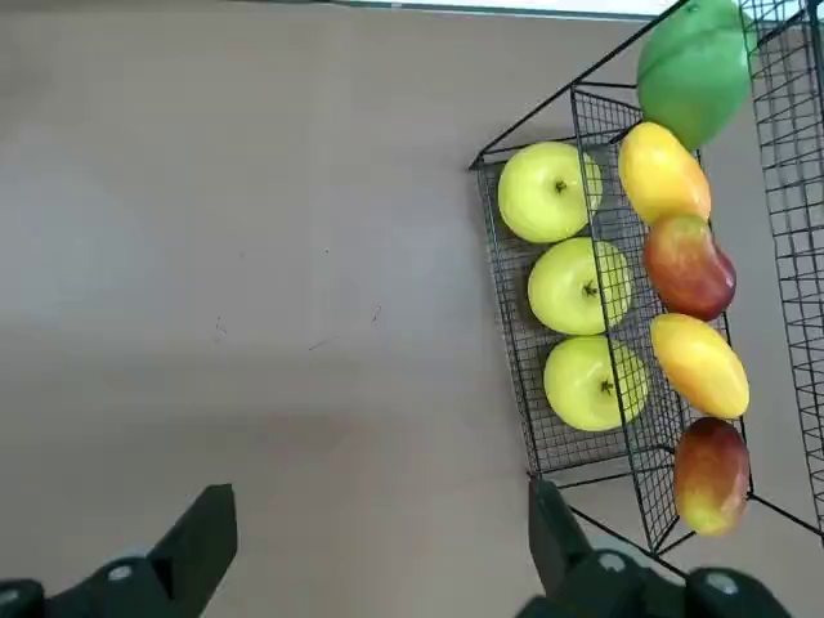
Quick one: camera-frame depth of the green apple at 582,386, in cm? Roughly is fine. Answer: Roughly 54 centimeters from the viewpoint.
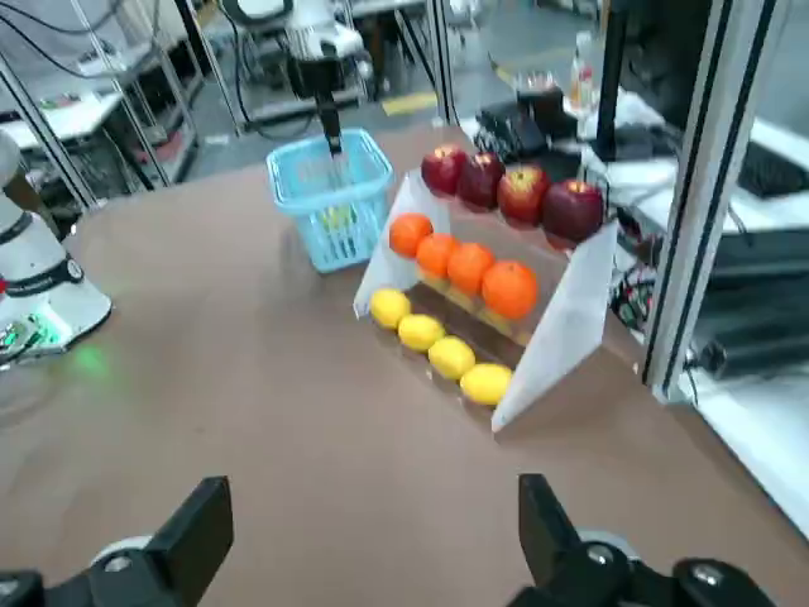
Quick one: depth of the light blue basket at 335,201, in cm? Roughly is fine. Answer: Roughly 89 centimeters from the viewpoint.
